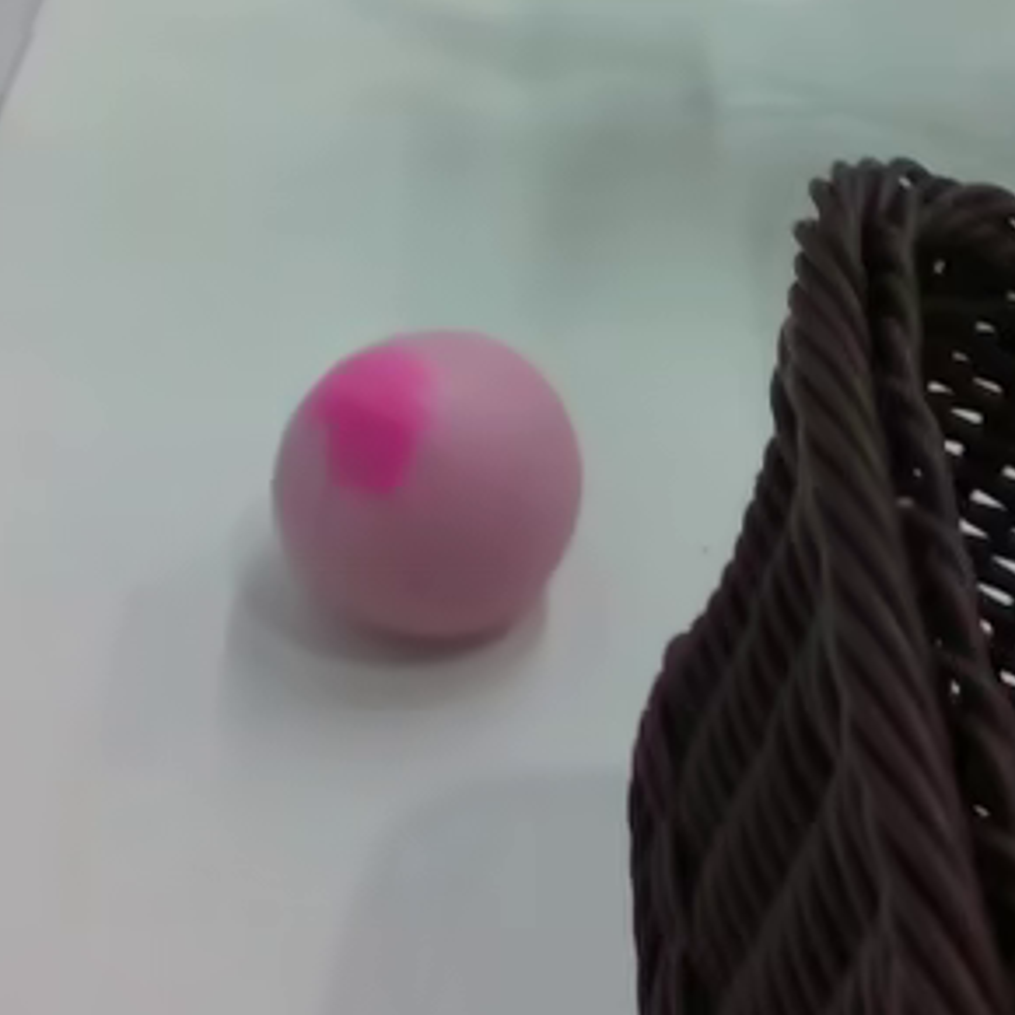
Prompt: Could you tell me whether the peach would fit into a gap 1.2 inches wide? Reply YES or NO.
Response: NO

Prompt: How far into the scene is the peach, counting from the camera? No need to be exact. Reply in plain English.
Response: Roughly 16 inches.

